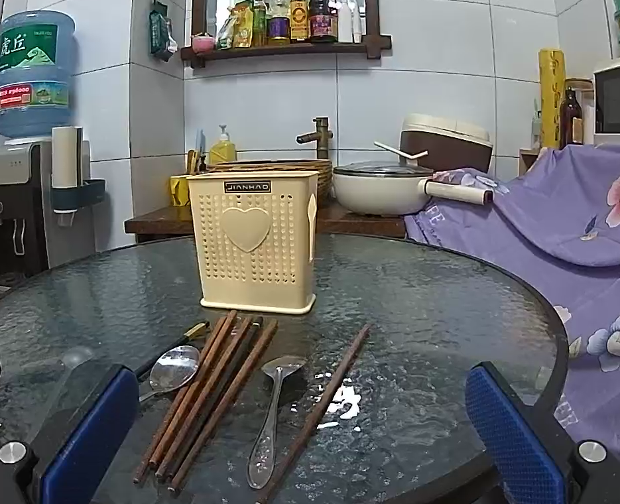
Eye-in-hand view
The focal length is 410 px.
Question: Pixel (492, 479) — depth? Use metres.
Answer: 0.209 m

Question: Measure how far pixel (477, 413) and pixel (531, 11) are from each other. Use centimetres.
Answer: 167.9 cm

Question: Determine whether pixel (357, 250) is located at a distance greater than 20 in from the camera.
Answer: yes

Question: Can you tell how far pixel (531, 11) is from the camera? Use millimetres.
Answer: 1208 mm

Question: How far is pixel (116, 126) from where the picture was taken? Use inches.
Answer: 43.5 in

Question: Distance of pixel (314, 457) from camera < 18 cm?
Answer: no

